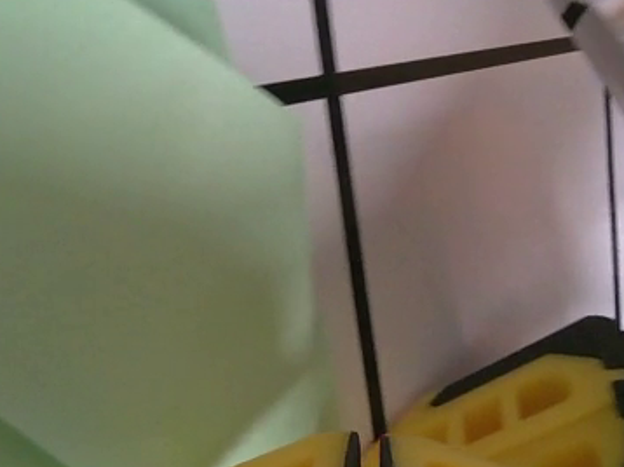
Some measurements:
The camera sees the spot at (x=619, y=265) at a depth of 0.198 meters.
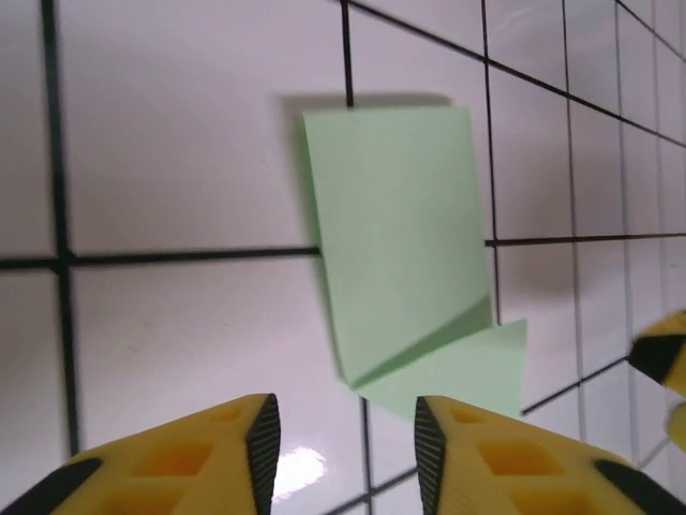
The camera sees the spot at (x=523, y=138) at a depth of 0.253 meters.
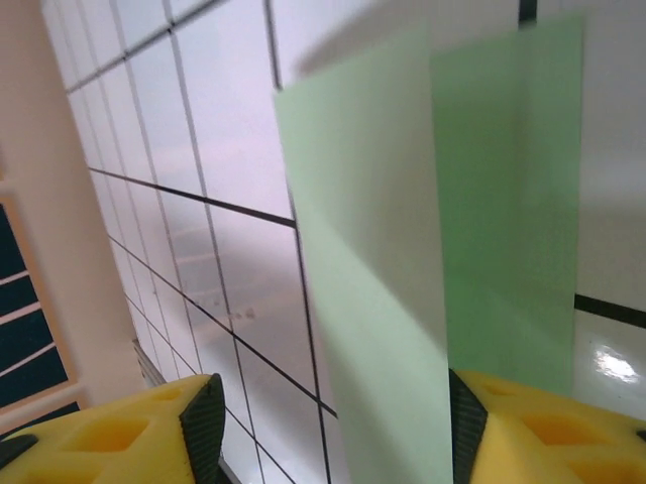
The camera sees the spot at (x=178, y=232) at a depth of 0.323 meters.
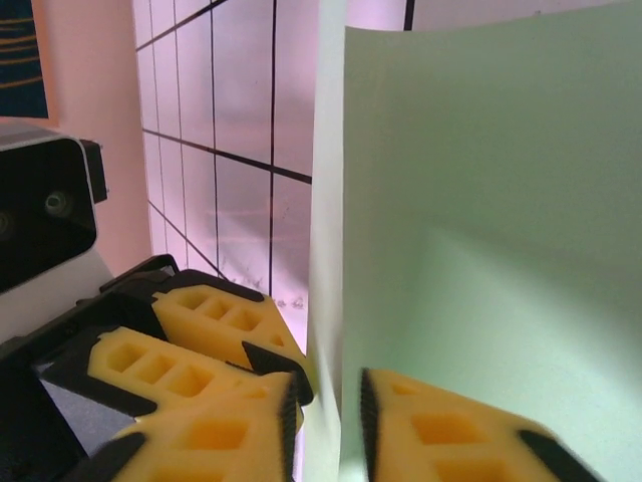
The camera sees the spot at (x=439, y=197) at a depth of 0.129 meters.
